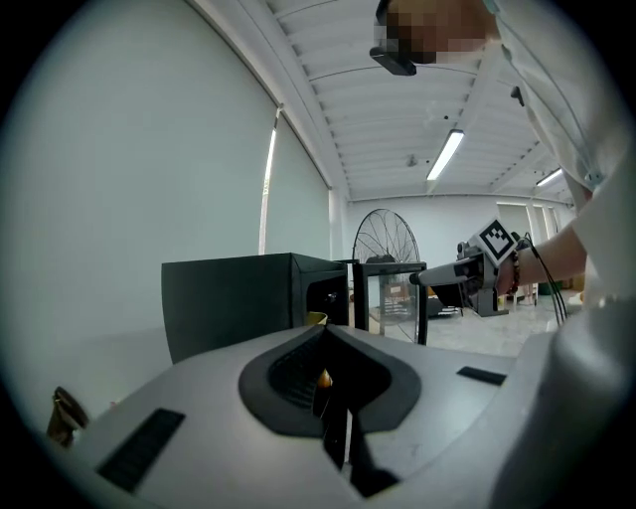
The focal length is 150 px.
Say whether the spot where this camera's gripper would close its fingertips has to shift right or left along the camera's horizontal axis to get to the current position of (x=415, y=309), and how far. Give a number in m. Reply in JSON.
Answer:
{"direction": "right", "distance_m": 0.426}

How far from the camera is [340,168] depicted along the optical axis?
2551mm

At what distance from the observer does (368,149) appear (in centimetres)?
214.8

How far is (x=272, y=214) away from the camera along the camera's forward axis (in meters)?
1.100

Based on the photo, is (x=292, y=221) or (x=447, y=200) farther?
(x=447, y=200)

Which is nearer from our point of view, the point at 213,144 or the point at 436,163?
the point at 213,144

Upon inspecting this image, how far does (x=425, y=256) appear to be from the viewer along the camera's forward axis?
3.015m

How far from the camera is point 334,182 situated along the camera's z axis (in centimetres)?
262.4

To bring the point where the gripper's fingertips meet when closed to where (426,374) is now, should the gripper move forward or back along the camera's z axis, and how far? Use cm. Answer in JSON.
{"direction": "back", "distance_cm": 7.0}

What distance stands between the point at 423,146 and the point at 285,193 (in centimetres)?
246.3

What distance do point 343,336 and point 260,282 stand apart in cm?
9.7

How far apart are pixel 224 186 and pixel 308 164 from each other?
1476 millimetres

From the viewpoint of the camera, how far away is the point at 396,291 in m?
0.557

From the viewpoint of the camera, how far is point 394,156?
7.366 ft

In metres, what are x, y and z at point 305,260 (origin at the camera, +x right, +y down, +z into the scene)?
(-0.017, 0.008, 0.169)

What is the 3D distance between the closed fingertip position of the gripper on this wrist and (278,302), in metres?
0.055

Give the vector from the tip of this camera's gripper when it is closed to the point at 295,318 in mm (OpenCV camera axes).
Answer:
(-32, 10, 28)

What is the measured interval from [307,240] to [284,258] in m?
1.591

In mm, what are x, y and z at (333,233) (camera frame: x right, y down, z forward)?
(234, -381, 2702)

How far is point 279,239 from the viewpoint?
46.56 inches

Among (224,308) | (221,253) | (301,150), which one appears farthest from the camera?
(301,150)

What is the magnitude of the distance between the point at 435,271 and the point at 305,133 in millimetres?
1984

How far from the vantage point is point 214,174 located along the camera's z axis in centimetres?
60.9

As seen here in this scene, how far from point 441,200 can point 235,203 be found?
14.061 feet

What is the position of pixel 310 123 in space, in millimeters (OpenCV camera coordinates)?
(-117, -1523, 1426)

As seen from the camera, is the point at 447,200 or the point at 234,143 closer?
the point at 234,143

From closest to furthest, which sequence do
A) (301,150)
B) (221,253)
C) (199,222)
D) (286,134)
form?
1. (199,222)
2. (221,253)
3. (286,134)
4. (301,150)
